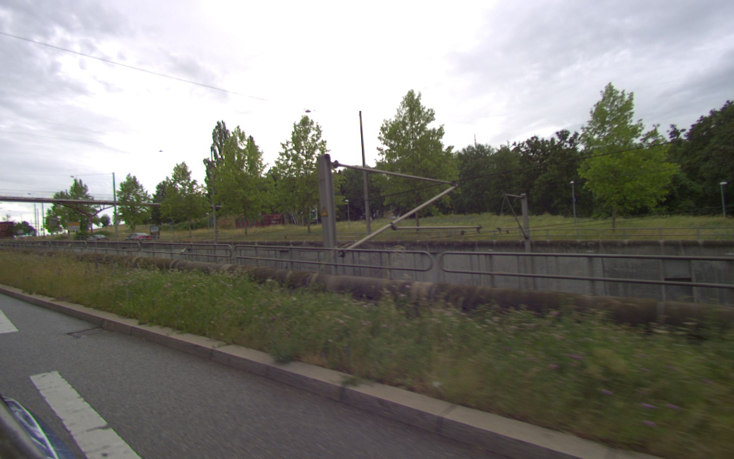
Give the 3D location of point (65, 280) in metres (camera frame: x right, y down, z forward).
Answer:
(-7.83, 1.28, 10.78)

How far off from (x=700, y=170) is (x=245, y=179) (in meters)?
51.4

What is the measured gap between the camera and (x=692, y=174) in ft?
148

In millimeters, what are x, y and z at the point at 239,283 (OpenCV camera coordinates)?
(-2440, 998, 7947)

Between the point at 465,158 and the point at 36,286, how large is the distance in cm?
6499

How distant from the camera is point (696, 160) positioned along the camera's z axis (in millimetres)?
44334

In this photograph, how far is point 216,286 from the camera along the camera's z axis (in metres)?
7.90

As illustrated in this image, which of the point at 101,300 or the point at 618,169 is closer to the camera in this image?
the point at 101,300

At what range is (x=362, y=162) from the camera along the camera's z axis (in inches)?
1475

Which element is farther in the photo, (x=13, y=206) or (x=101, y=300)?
(x=13, y=206)

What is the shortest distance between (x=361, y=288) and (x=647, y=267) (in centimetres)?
1290

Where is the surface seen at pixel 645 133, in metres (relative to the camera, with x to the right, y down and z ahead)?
(17.66, -5.93, 26.07)

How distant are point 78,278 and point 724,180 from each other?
2001 inches

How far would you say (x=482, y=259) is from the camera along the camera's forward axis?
60.5 feet

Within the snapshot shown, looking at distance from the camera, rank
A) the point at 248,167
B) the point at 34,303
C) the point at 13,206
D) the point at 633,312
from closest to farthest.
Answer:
the point at 34,303 < the point at 633,312 < the point at 248,167 < the point at 13,206

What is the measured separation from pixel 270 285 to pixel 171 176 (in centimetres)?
6264

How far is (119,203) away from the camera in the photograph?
7480 cm

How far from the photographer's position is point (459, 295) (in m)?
19.1

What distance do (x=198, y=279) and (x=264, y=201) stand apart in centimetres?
4573

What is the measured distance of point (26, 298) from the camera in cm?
993

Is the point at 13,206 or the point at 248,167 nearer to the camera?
the point at 248,167

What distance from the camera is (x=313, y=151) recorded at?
4565 cm

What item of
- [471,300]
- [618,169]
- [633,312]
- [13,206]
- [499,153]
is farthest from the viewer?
[13,206]
